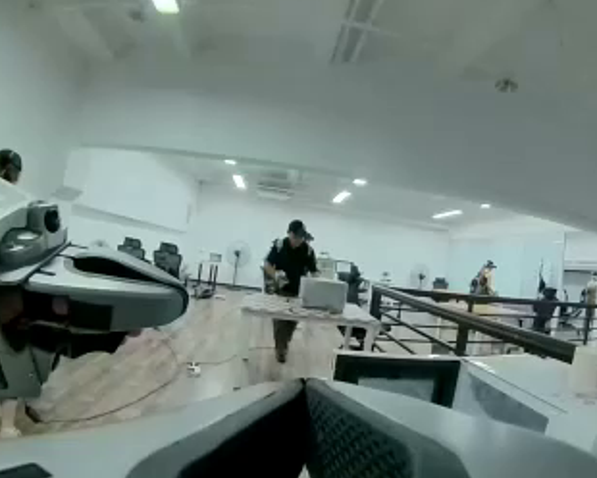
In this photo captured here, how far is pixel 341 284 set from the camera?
2.699 m

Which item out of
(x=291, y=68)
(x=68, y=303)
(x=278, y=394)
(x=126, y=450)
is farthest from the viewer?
(x=291, y=68)

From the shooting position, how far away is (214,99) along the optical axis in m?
2.934

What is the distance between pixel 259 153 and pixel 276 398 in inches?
122.18

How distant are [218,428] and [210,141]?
127.77 inches

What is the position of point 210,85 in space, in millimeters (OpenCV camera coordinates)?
(-965, -1667, 2914)

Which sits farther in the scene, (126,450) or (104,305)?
(104,305)

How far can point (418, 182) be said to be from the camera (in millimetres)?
3083

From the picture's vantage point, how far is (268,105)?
2.955 m

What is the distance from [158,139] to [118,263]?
10.760 feet

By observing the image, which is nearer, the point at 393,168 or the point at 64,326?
the point at 64,326

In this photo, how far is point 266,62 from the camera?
9.497 feet

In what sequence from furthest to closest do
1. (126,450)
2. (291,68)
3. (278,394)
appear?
(291,68), (278,394), (126,450)

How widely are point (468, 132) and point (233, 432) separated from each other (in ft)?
12.078

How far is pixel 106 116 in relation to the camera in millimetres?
2911

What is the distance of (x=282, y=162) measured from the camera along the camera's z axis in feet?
9.959

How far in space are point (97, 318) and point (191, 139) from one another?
125.66 inches

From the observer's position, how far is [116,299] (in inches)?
6.82

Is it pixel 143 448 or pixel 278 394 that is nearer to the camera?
pixel 143 448

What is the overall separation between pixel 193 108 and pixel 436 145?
2710 millimetres

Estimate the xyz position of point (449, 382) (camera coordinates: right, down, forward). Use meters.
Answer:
(0.400, 0.385, 0.674)

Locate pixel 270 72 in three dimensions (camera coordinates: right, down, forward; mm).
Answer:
(-314, -1804, 2907)

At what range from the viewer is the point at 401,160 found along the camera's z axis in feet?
9.979
